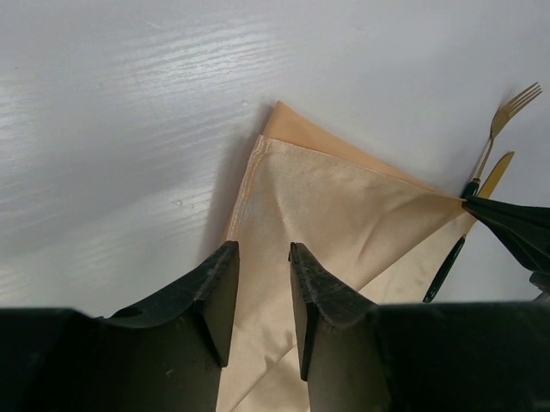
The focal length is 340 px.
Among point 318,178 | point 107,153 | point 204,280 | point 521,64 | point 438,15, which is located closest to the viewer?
point 204,280

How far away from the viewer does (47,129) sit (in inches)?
5.75

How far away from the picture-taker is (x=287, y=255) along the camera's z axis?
23.8 centimetres

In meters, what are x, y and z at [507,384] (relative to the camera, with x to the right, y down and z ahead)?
(0.020, 0.015, 0.029)

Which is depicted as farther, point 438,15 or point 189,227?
point 438,15

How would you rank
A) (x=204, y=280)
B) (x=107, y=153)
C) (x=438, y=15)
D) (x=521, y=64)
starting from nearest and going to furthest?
1. (x=204, y=280)
2. (x=107, y=153)
3. (x=438, y=15)
4. (x=521, y=64)

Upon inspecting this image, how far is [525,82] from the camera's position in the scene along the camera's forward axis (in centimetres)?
35.0

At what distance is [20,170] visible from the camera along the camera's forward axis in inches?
5.72

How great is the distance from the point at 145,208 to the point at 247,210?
2.37 inches

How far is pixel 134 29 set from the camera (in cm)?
15.2

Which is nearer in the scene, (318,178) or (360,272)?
(318,178)

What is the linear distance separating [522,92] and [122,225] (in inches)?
15.02

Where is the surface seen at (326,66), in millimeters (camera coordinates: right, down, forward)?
(32, -92, 213)

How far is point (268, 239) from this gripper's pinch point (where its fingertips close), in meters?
0.08

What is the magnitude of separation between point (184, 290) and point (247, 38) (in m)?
0.15

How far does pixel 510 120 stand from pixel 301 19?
0.29 m

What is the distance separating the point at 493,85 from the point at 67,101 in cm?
35.6

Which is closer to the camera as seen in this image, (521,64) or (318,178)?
(318,178)

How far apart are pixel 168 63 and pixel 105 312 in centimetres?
13.6

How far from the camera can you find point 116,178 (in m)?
0.17

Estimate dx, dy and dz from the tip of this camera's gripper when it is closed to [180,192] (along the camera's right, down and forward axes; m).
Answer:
(-0.048, -0.026, 0.037)

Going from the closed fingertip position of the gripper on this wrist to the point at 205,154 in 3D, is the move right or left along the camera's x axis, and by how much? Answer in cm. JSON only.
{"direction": "left", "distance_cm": 3.4}

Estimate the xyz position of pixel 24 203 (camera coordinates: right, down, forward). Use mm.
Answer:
(-114, -3, 150)

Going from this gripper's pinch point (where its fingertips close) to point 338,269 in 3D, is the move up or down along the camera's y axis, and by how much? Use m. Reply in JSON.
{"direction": "down", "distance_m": 0.031}

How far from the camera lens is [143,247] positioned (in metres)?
0.18

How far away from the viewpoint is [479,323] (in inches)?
1.29

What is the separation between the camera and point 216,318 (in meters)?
0.10
